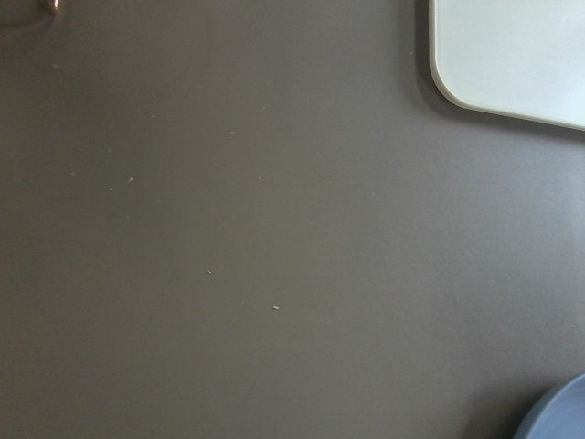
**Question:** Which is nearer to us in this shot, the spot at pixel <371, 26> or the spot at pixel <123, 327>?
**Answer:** The spot at pixel <123, 327>.

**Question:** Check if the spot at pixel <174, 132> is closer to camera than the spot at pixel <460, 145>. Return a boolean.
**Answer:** True

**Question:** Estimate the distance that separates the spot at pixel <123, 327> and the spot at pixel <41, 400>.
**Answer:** 0.055 m.

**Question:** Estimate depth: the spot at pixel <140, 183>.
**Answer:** 0.261 m.

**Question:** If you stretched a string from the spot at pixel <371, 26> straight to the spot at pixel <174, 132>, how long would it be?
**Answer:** 0.174 m.

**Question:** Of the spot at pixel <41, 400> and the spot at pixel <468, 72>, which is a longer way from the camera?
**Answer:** The spot at pixel <468, 72>.

